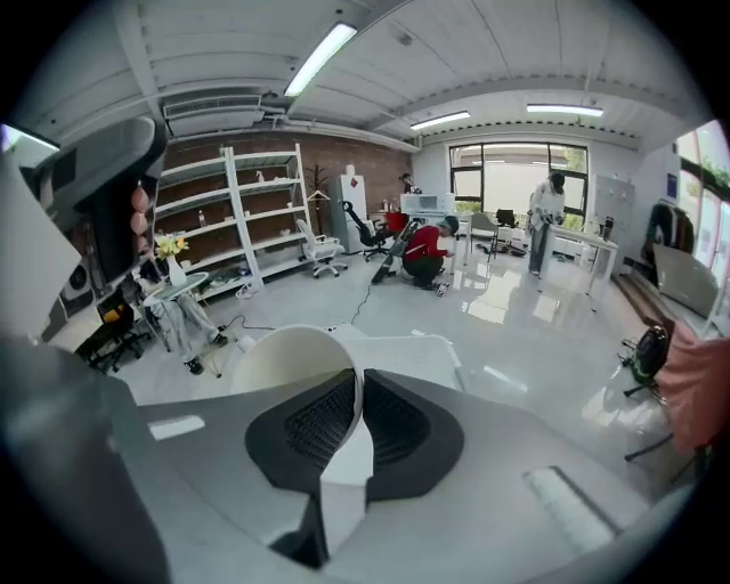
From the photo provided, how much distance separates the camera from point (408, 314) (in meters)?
1.53

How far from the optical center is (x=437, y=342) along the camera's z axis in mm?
333

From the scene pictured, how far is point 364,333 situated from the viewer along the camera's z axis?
1.36 metres

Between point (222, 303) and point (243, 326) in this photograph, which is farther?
point (222, 303)

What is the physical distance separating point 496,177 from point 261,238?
17.794 ft

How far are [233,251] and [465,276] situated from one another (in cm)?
319.6

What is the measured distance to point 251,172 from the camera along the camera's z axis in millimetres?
2203

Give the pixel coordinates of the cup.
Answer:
(286,357)

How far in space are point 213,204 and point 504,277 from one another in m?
4.37

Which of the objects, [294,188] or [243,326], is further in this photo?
[294,188]

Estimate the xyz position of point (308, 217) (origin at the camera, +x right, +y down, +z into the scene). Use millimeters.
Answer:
(-848, -1101, 2544)

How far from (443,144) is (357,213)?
11.240ft

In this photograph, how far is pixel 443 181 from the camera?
4.18 m

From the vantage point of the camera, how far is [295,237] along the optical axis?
8.556ft

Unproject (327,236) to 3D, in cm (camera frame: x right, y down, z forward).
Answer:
(-71.9, -105.2, 347.6)

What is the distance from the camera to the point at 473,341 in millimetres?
1124

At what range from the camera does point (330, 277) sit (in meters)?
2.44
